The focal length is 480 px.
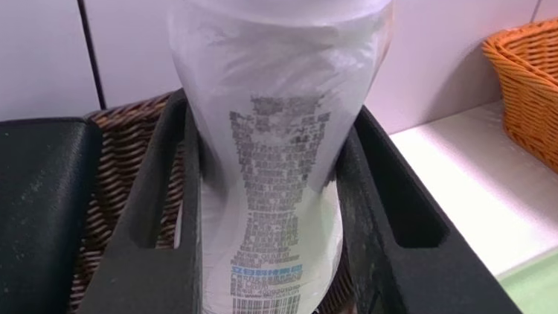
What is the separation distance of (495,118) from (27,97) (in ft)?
1.427

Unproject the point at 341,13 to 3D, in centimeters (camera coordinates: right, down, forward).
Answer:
(1.4, -3.3, 11.1)

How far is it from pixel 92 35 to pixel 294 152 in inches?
7.75

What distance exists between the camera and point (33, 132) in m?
0.259

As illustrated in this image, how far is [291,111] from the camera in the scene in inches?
4.92

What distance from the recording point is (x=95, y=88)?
0.298m

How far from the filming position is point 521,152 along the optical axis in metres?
0.465

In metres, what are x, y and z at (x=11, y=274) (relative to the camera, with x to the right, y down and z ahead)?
(-0.134, 0.059, 0.230)

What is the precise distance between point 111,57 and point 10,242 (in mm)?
124

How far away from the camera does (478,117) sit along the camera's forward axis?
0.507 metres

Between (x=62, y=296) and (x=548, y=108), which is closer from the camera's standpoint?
(x=62, y=296)

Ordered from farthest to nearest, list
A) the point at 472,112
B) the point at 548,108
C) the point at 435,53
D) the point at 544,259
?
the point at 472,112 > the point at 435,53 > the point at 548,108 > the point at 544,259

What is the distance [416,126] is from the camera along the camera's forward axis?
0.491 m

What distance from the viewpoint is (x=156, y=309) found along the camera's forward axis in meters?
0.092

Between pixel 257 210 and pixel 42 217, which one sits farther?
pixel 42 217

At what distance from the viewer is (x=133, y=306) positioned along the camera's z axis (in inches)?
3.64

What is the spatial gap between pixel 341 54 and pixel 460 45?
372 millimetres

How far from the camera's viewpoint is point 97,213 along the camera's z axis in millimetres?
331

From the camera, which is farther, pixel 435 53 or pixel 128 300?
pixel 435 53

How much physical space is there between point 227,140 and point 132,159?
21.1 cm

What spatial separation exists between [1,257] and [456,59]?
0.405m

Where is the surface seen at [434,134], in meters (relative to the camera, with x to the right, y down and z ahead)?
(0.149, -0.023, 0.484)

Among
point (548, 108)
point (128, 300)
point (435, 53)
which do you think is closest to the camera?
point (128, 300)
